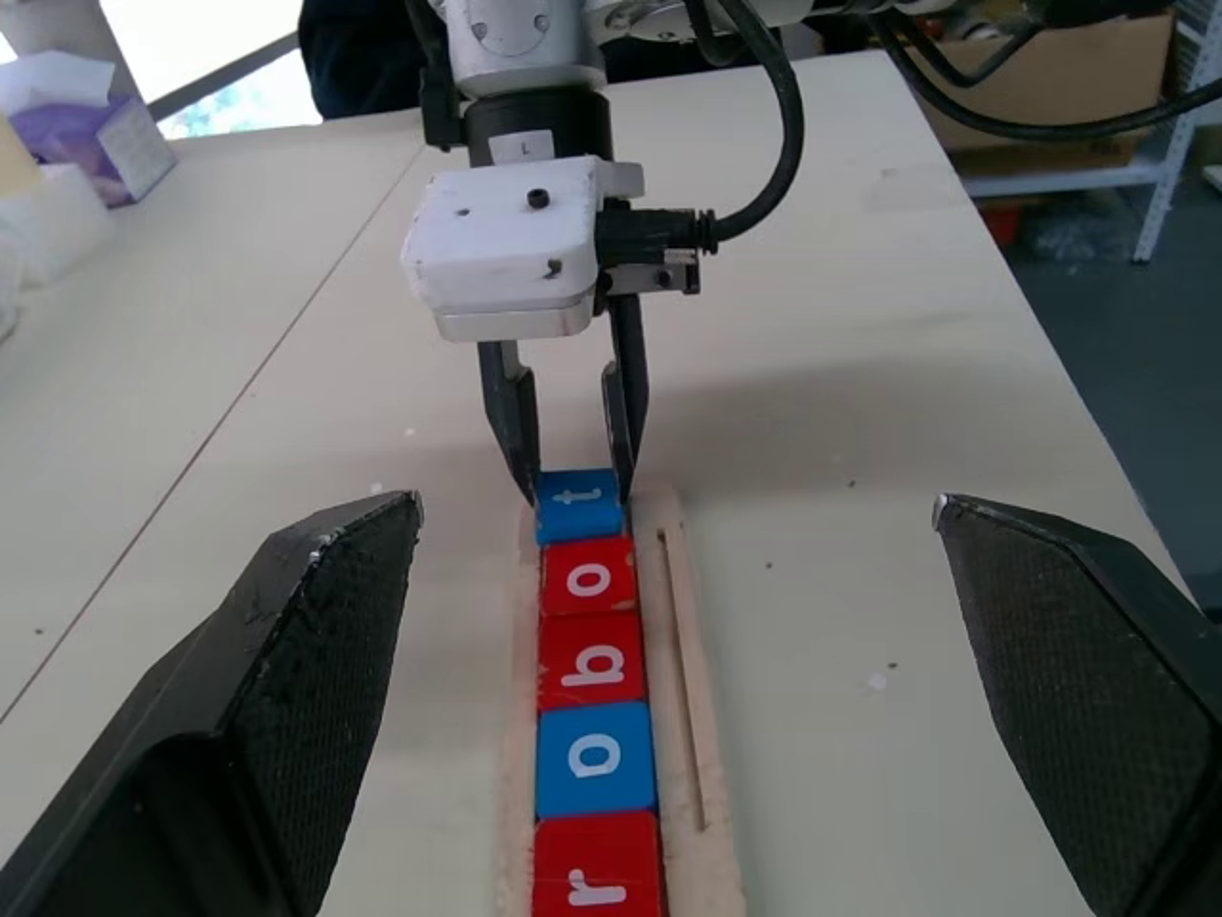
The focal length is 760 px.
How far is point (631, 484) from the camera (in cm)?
27.6
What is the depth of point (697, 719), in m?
0.203
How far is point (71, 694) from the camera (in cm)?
24.0
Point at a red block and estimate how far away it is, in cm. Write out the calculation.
Pixel: (596, 860)
Opposite edges: (535, 864), (659, 864)
Apparent size = 659 - 535 = 124 px
Real size ≈ 2.9 cm
Distance = focal length * real size / apparent size = 760 * 2.9 / 124 = 17.8 cm
